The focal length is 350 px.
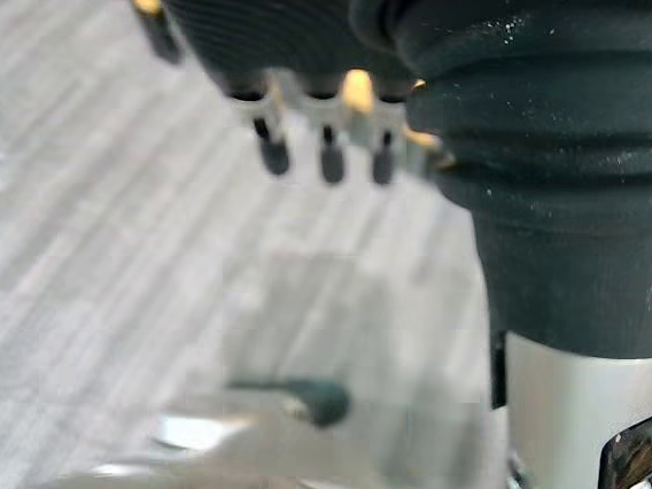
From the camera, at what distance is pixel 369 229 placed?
629 millimetres

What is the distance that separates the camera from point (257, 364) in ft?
1.76

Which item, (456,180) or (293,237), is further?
(293,237)

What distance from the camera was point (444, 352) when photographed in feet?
1.90

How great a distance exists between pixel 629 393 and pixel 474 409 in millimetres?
581

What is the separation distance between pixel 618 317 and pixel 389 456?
55.6 centimetres

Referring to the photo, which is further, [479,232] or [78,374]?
[78,374]

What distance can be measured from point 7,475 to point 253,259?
0.42 metres

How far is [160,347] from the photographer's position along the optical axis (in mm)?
528

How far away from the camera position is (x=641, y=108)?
50 mm

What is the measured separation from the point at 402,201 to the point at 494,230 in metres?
0.60

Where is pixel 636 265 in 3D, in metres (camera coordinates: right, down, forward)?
(0.054, 0.004, 0.058)

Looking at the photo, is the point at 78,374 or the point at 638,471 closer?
the point at 638,471

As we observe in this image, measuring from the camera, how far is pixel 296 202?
0.62 m

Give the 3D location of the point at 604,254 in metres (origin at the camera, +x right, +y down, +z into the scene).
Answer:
(0.049, 0.002, 0.059)

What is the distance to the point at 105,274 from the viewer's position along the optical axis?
54.9 cm

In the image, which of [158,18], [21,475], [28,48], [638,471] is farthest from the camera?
[28,48]

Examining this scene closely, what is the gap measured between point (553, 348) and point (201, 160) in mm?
639

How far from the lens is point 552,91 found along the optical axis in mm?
52

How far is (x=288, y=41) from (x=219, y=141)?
0.60 meters

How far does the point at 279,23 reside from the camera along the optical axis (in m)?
0.09

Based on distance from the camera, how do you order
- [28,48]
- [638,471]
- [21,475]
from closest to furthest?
[638,471] < [21,475] < [28,48]

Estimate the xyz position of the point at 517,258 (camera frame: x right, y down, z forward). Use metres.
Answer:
(0.039, 0.003, 0.070)
